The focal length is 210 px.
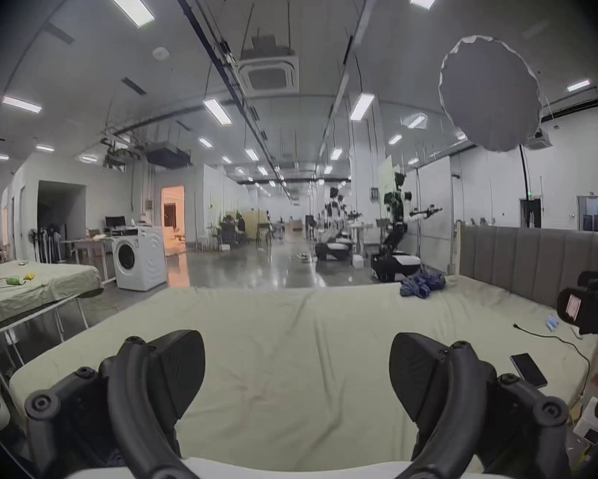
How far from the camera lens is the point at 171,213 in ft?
22.737

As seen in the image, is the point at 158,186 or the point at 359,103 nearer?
the point at 359,103

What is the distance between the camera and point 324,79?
5.033 m

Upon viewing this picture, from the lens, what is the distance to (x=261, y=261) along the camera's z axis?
180.10 inches

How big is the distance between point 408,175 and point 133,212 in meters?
8.607

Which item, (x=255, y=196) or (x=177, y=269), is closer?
(x=177, y=269)

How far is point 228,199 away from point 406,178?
6.446m

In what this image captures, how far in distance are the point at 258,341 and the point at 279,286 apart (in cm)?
215.2

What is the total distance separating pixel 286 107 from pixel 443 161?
618.0cm

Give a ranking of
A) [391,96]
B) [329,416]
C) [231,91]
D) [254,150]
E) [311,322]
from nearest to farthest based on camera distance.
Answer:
[329,416]
[311,322]
[231,91]
[391,96]
[254,150]

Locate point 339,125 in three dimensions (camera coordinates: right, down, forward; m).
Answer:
(1.558, -4.368, 6.989)

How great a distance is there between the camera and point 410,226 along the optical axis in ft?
12.262

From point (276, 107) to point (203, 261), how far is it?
6.000 meters

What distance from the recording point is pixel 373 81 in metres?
4.947

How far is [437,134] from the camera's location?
727.9 centimetres

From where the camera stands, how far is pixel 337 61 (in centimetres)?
413.0

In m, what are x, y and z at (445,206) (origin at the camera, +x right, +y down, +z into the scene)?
(2.186, -0.489, 2.537)

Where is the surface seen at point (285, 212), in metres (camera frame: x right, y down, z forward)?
(-0.544, -1.069, 8.179)

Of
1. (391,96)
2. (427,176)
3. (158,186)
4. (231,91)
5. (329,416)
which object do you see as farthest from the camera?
(158,186)

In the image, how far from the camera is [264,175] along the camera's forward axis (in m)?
8.180

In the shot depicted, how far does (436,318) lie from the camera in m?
0.653

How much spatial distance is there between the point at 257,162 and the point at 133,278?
7.047 meters

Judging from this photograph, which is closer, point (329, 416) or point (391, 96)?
point (329, 416)
